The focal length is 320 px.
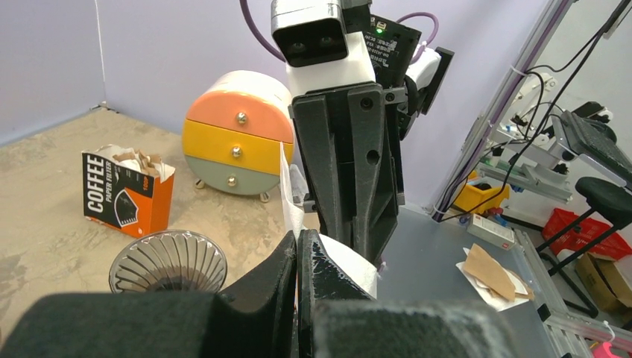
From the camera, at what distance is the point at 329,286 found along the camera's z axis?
0.283 ft

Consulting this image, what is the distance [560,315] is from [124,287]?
811 millimetres

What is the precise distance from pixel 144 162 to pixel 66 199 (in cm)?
20.6

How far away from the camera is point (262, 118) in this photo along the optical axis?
0.63 meters

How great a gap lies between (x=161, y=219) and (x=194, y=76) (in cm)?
45.8

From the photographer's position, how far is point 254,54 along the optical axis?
0.80 m

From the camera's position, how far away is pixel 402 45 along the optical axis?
258 millimetres

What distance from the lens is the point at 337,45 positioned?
0.654ft

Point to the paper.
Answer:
(289, 195)

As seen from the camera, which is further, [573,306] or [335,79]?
[573,306]

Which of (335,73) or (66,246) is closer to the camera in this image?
(335,73)

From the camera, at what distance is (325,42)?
0.642 ft

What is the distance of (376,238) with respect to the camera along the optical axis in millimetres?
208

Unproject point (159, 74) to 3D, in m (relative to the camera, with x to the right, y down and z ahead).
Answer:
(-0.453, -0.300, 0.890)

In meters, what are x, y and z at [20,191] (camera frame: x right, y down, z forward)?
(-0.566, 0.017, 0.598)

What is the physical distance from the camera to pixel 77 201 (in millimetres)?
611

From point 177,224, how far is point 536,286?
81.8cm

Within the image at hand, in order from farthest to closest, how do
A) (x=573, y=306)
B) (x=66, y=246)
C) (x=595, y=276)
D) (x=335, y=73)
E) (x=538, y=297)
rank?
1. (x=595, y=276)
2. (x=573, y=306)
3. (x=538, y=297)
4. (x=66, y=246)
5. (x=335, y=73)
